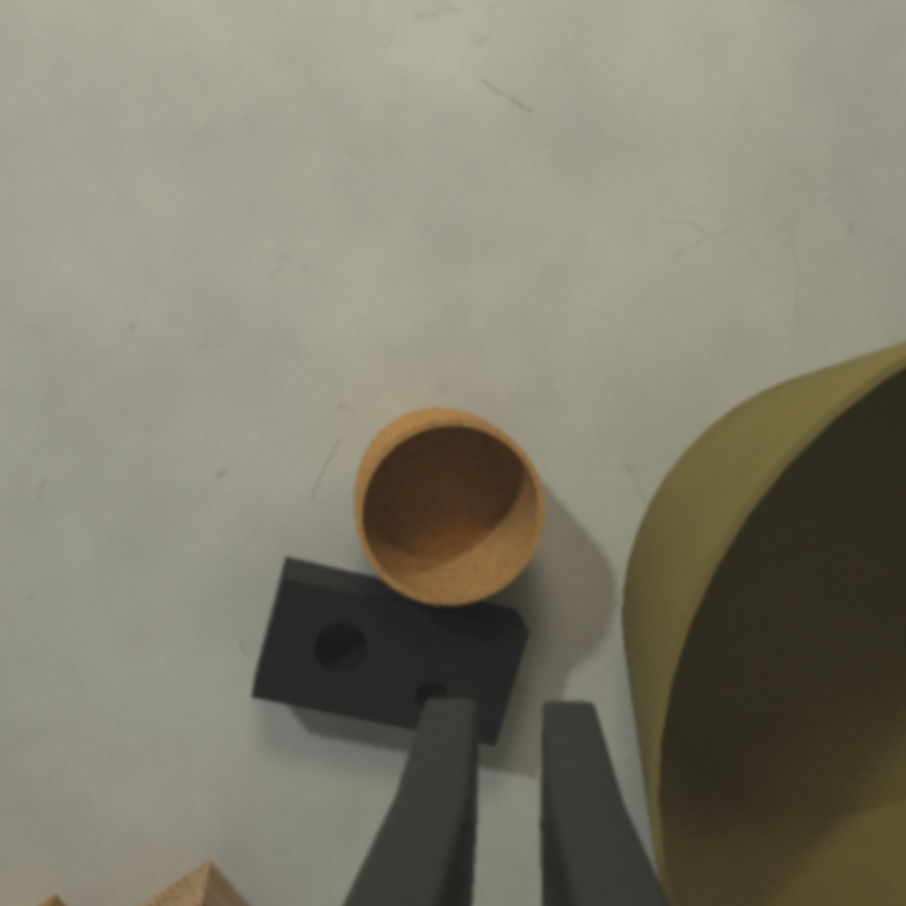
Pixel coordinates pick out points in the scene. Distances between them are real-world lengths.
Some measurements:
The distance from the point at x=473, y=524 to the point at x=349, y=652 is 5.2 centimetres.
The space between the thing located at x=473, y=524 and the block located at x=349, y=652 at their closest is 0.6 centimetres.
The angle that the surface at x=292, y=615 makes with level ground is 0°.
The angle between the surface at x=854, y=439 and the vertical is 90°.
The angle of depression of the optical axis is 78°.
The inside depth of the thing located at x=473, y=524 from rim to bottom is 3.3 centimetres.
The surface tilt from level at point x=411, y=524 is 0°.
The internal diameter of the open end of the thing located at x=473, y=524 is 4.6 centimetres.
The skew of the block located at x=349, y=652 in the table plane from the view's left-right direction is 16°.
